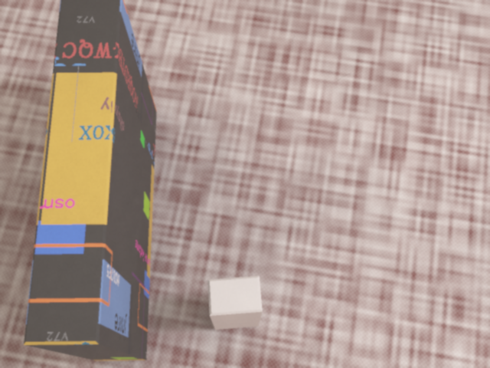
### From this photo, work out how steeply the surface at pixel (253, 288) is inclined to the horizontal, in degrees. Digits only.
0

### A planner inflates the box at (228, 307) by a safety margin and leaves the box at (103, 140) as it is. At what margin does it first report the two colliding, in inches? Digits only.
1.2

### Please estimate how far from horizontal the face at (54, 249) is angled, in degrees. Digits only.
0

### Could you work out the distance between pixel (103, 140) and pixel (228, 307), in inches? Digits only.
3.1

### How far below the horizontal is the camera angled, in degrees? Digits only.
71

